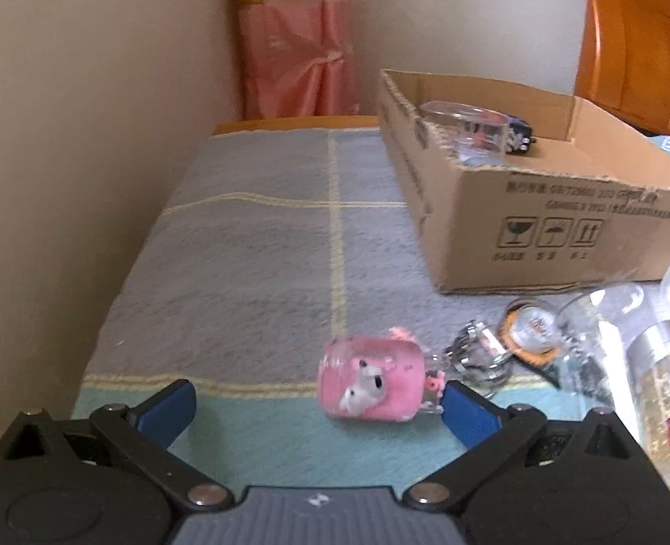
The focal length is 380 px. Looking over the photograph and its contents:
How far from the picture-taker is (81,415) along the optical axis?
0.466 ft

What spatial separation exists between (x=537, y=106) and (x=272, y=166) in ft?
1.013

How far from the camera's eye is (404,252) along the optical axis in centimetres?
23.2

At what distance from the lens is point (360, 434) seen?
14.6 centimetres

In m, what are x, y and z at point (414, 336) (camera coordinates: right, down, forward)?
(0.039, 0.031, 0.182)

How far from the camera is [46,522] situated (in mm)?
37

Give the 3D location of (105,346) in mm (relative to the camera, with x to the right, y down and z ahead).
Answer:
(-121, 38, 170)

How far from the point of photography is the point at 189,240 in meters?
0.235

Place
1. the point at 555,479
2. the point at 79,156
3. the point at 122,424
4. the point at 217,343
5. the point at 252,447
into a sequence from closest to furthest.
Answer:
the point at 555,479, the point at 122,424, the point at 252,447, the point at 217,343, the point at 79,156

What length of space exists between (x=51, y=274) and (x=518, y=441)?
287mm

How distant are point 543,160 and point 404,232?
0.664ft

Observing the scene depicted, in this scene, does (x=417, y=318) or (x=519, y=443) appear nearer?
(x=519, y=443)

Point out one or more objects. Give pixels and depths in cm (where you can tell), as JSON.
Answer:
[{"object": "round cap", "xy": [530, 331], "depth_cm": 17.3}, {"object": "dark toy car", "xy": [522, 136], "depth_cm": 31.6}, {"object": "open cardboard box", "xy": [546, 217], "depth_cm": 16.8}, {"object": "clear glass cup", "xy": [474, 131]}]

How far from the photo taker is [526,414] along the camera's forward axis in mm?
88

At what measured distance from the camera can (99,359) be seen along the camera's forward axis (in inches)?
6.46

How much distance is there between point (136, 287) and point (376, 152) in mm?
242

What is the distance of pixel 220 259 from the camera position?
0.727 ft

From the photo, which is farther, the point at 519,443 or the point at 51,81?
the point at 51,81
